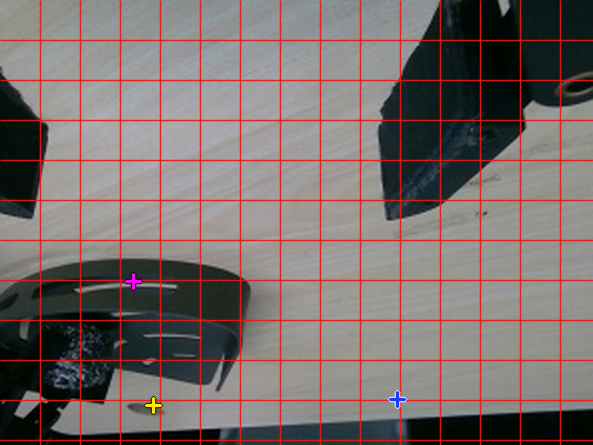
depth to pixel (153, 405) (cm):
52
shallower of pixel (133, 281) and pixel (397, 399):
pixel (133, 281)
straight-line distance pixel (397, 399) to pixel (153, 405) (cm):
29
